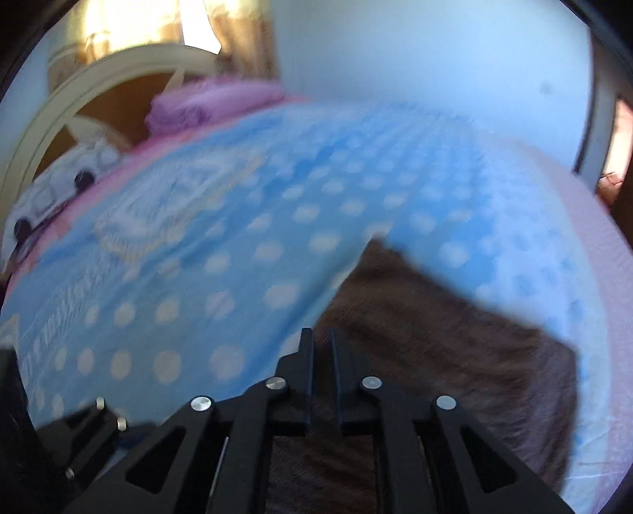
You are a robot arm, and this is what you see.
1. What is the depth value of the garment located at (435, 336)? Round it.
approximately 0.14 m
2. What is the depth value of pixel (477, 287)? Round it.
approximately 0.19 m
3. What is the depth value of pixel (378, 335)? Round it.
approximately 0.14 m
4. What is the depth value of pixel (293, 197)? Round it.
approximately 0.31 m
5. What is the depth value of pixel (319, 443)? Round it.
approximately 0.11 m
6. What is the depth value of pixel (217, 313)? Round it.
approximately 0.20 m
